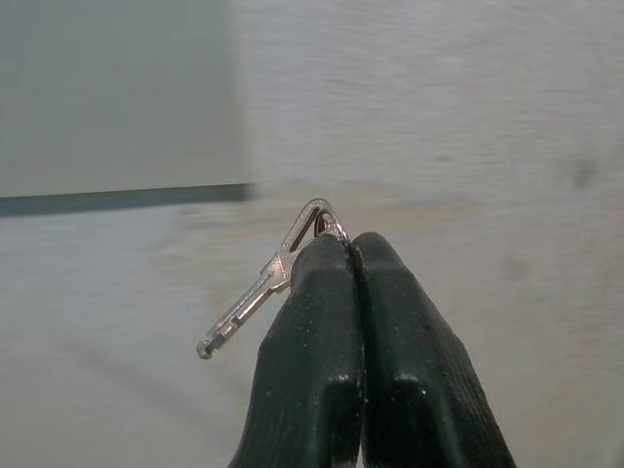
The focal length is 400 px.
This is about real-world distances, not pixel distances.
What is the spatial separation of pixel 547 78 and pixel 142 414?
0.369 metres

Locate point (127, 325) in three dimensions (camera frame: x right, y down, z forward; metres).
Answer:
(-0.132, 0.069, 0.279)

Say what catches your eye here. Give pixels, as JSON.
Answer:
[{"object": "silver key", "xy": [263, 285]}]

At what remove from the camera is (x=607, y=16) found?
204 mm

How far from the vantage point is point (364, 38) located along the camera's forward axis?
207 mm

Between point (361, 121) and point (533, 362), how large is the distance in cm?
22.6

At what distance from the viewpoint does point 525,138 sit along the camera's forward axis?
0.750ft

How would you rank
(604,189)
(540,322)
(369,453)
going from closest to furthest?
(369,453) → (604,189) → (540,322)

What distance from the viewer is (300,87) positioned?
0.216 meters

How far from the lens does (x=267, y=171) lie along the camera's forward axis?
233mm

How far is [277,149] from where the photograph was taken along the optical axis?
22.8 centimetres

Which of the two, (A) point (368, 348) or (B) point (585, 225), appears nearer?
(A) point (368, 348)

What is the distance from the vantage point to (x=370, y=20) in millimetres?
204

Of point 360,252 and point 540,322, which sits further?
point 540,322

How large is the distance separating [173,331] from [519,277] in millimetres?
245

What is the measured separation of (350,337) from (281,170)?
18.2cm

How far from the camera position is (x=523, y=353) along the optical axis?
0.290 m

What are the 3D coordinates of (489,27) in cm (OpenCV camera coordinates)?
(9.5, -10.7, 20.6)
